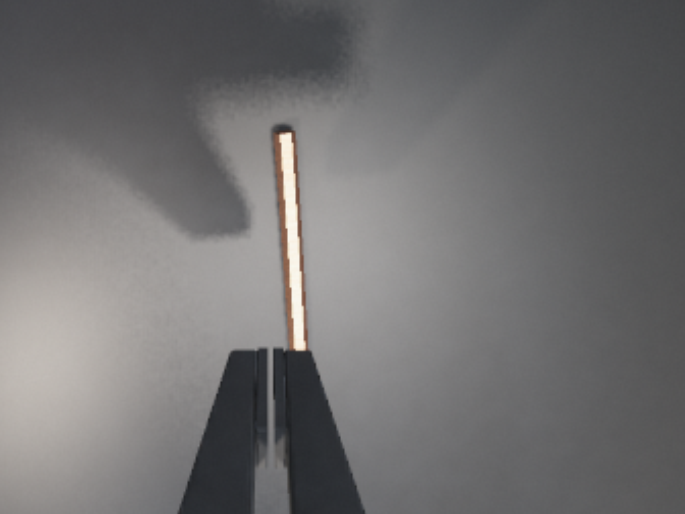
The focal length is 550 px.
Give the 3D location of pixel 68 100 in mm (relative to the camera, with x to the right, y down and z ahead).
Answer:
(-67, -40, 122)

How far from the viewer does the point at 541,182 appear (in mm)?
160

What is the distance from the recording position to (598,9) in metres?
0.14

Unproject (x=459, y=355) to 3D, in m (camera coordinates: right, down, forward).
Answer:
(0.039, 0.032, 0.177)

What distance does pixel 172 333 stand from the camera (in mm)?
152

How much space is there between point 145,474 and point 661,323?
0.662 feet

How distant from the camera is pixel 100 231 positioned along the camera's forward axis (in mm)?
136

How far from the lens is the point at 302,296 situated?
152mm

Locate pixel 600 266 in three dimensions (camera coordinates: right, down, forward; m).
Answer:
(0.089, 0.002, 0.177)

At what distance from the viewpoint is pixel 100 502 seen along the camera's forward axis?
17.0 centimetres

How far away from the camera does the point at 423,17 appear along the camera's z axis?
13.4 centimetres

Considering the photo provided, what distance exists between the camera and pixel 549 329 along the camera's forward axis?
0.18 meters

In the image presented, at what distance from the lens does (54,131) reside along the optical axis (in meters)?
0.12
